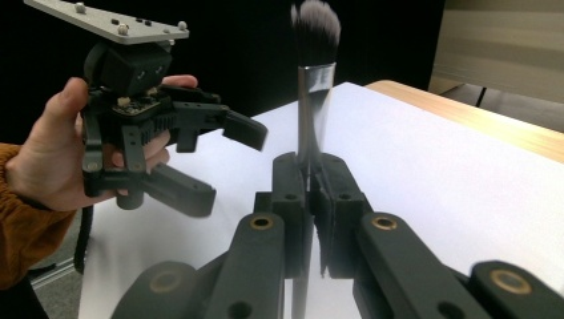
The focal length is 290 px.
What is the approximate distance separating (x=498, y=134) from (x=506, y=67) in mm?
1179

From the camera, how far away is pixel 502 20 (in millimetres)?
1222

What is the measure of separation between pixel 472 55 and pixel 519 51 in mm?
195

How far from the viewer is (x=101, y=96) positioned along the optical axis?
207 mm

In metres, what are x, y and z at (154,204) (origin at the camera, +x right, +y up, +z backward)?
(-0.163, -0.058, -0.372)

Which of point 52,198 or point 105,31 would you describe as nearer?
point 105,31

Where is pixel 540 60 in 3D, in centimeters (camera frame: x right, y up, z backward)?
(104.9, 39.9, -116.2)

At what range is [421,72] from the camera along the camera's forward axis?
120.4 cm

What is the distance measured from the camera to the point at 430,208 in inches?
11.49

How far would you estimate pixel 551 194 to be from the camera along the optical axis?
280 mm

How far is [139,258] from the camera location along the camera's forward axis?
300 millimetres

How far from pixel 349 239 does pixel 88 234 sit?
36.5cm

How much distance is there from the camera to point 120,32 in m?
0.183

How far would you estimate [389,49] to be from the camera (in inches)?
41.27

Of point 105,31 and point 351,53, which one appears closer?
point 105,31

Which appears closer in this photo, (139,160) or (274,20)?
(139,160)

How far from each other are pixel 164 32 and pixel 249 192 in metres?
0.206
